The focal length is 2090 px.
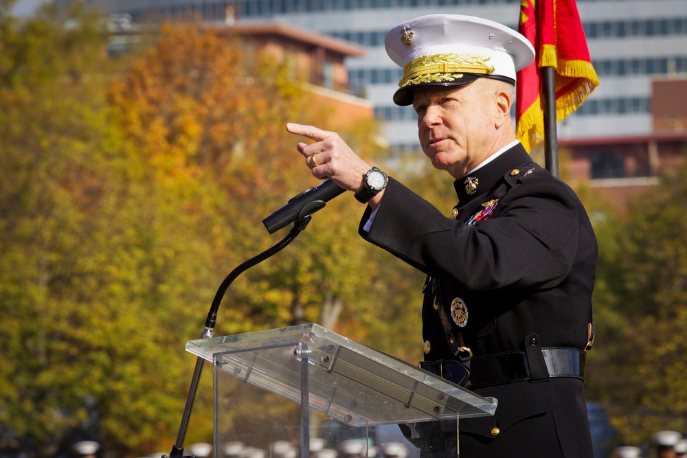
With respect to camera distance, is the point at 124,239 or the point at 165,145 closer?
the point at 124,239

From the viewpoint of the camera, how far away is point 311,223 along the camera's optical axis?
48.7 metres

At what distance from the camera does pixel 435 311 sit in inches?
246

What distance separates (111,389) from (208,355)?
37602 mm

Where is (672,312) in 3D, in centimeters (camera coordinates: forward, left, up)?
(4884, -771, -196)

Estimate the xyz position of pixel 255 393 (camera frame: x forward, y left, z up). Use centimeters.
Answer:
(562, 24, -44)

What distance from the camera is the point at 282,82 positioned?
7412cm

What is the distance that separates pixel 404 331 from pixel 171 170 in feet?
30.9

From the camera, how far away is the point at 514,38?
6324 millimetres

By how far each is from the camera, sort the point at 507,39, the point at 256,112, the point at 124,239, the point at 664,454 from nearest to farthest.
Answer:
the point at 507,39 → the point at 664,454 → the point at 124,239 → the point at 256,112

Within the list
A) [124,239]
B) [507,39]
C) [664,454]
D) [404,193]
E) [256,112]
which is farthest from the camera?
[256,112]

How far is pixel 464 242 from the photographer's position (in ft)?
16.9

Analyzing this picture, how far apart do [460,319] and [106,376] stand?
3750 centimetres

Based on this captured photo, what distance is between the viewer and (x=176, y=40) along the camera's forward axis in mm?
73000

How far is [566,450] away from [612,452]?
4136 cm

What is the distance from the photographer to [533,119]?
8.88 meters

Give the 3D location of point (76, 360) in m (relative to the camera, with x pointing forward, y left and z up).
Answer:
(43.47, 5.56, -2.75)

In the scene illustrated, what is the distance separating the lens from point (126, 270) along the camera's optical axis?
44.8m

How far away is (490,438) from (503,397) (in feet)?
0.38

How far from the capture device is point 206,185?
192 feet

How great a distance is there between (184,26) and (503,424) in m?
70.1

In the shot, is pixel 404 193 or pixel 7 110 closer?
pixel 404 193
